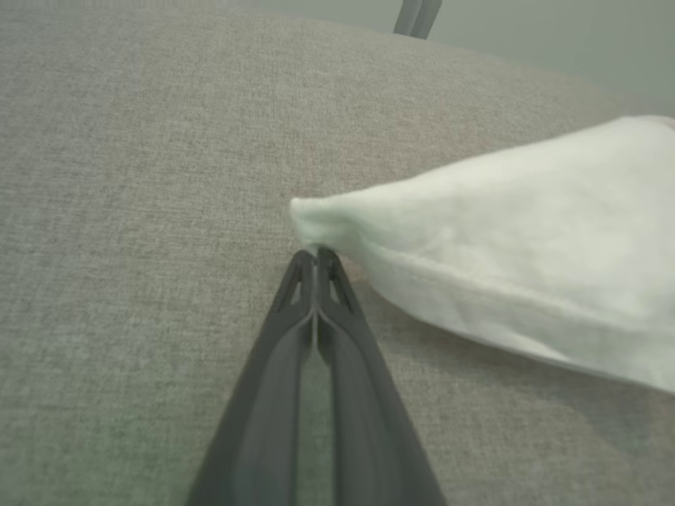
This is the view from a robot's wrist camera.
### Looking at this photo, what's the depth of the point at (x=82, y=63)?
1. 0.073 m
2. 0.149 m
2

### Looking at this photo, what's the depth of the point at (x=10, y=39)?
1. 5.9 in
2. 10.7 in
1

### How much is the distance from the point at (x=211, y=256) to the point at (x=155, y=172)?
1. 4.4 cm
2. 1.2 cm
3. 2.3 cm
1

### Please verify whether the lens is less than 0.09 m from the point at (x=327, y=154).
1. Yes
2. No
2

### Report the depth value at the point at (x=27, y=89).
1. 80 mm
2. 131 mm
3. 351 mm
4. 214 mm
2

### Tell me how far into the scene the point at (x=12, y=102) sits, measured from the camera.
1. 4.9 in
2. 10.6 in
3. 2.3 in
1

